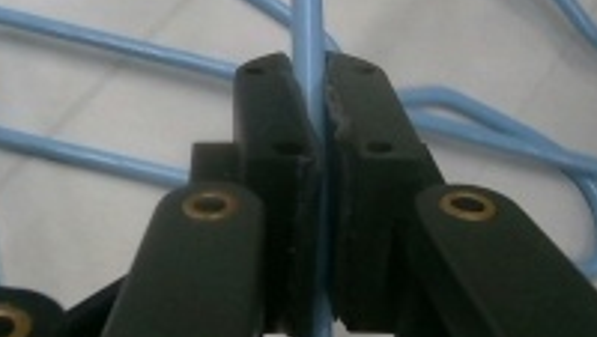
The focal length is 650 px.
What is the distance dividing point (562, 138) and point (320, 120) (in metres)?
0.09

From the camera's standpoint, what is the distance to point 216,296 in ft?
0.21

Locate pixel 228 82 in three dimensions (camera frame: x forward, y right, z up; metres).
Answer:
(0.172, -0.019, 0.023)

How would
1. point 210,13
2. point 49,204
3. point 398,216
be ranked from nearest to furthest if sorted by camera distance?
point 398,216 → point 49,204 → point 210,13

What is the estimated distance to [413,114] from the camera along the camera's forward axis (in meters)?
0.17

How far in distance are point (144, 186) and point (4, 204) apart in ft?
0.11

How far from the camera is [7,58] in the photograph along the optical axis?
0.17 m

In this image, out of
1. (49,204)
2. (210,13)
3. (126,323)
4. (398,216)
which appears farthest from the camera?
(210,13)

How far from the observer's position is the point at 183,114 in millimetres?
166

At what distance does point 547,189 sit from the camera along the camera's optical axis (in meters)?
0.17

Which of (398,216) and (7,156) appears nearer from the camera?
(398,216)

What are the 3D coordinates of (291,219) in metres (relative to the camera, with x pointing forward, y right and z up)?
(0.088, -0.001, -0.007)

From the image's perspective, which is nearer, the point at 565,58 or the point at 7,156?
the point at 7,156

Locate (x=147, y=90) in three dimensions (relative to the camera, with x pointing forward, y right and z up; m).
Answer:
(0.168, -0.040, 0.020)

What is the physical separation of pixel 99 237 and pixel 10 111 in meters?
0.04

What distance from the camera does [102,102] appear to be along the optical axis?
0.17m

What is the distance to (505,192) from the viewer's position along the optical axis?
16.4 centimetres

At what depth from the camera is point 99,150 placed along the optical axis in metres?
0.16

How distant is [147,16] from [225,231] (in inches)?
4.68

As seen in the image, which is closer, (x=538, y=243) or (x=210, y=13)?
(x=538, y=243)

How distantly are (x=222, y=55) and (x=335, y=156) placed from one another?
0.09 metres

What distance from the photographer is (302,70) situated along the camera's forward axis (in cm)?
11.0

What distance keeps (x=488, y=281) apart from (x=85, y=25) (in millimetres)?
143
